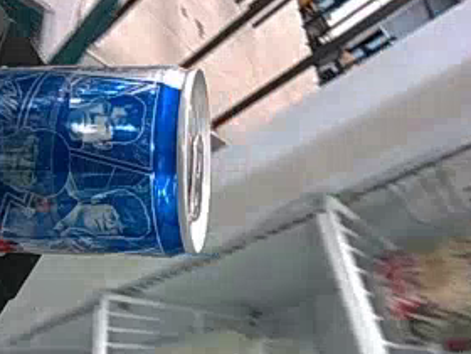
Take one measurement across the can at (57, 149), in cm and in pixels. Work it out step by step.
Actual size ≈ 5.6 cm
Edges: (57, 66), (57, 252)
Apparent size = 252 - 66 = 186 px
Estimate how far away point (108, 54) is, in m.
1.14
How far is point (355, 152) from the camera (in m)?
0.26
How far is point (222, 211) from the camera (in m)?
0.31
